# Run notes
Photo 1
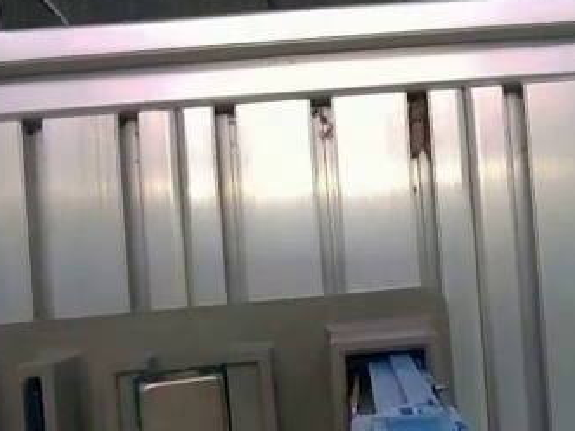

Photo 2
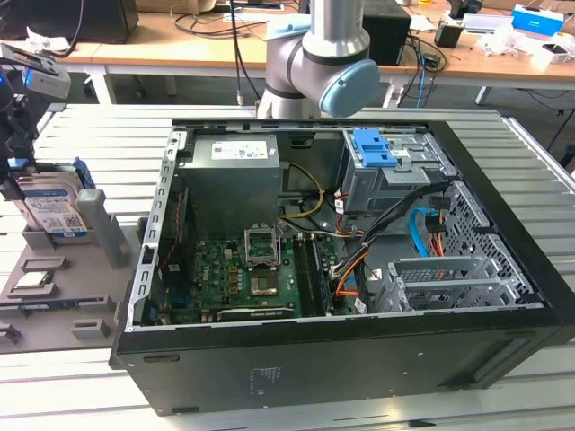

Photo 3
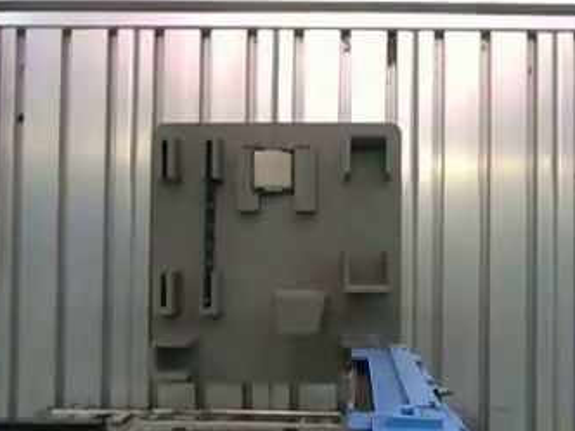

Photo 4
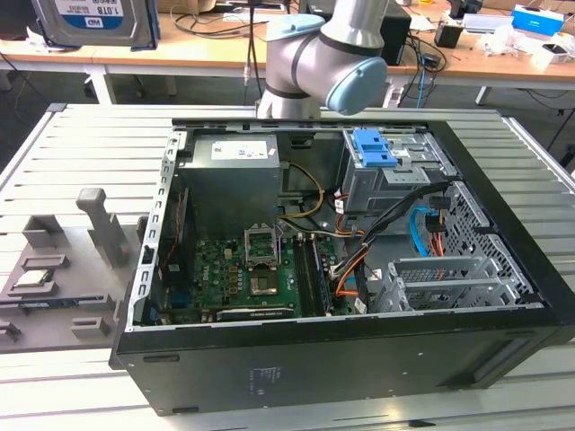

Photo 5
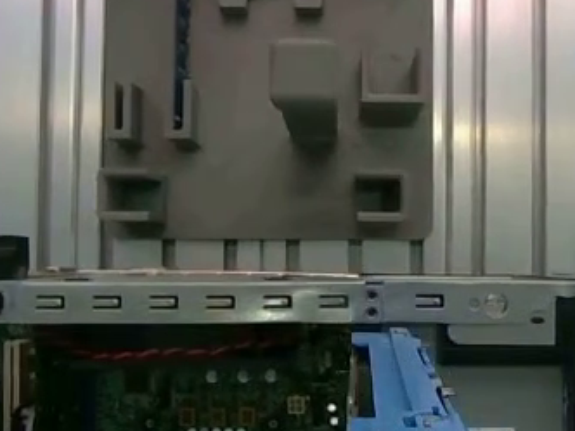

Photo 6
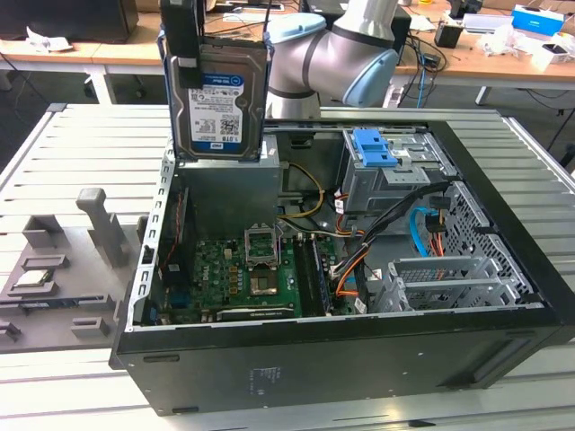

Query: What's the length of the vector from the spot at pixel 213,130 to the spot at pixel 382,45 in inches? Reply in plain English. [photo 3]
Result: I get 6.3 inches.
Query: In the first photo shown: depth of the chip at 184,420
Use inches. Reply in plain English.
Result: About 10.4 inches from the camera.
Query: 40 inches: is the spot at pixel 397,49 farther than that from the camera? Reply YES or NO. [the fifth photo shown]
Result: NO.
